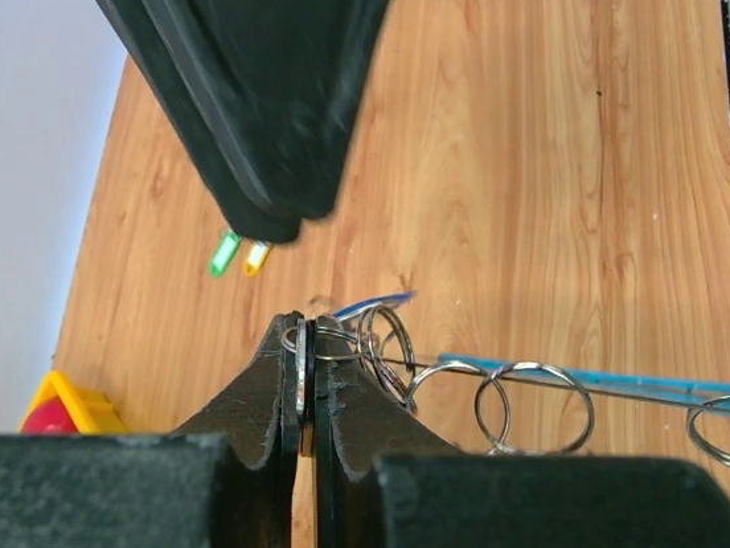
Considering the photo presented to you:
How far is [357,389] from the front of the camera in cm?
9.9

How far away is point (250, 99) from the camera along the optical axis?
0.255ft

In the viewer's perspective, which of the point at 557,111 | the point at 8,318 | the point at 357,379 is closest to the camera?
the point at 357,379

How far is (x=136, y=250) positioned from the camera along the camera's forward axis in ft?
2.122

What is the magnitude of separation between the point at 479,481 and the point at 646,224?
0.354m

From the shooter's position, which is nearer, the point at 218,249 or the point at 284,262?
the point at 284,262

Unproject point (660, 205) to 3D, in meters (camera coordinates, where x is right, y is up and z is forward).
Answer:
(0.171, 0.040, 0.347)

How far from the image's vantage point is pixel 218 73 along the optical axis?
0.250 ft

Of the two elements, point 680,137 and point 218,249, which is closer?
point 680,137

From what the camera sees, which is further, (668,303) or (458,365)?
(458,365)

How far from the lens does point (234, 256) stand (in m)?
0.545

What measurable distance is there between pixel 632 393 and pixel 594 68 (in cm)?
21.4

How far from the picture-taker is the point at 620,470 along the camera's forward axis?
0.118 ft

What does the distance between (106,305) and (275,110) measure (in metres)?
0.645

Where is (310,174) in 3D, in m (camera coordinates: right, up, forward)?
(-0.008, 0.014, 0.081)

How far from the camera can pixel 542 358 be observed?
1.179 ft

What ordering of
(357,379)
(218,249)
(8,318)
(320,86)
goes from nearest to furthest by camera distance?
(320,86) → (357,379) → (218,249) → (8,318)

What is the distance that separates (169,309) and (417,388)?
0.999ft

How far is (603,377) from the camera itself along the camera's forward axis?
335 millimetres

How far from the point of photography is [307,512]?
9.6 cm

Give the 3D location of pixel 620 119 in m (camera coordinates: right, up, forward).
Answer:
(0.160, 0.098, 0.374)

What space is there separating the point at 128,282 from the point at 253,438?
24.37 inches

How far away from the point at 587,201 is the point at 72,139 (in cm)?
67.6
